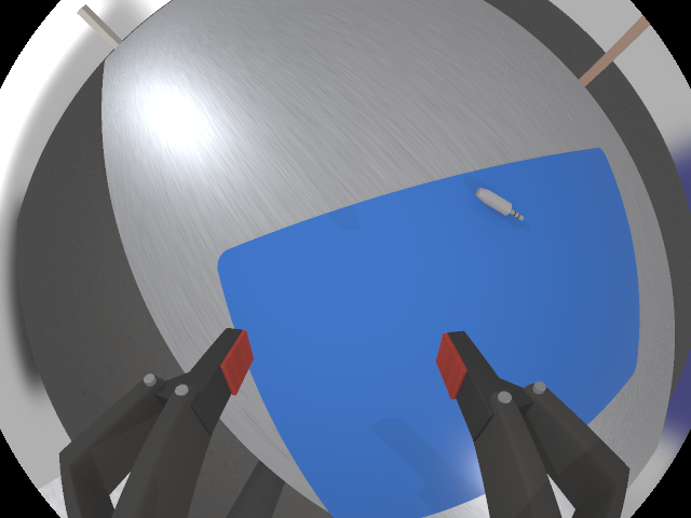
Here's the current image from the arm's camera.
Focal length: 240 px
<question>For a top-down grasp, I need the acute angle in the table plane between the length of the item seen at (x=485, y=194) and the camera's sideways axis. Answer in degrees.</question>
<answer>24 deg</answer>
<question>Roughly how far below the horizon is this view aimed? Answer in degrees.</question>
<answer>85 deg</answer>
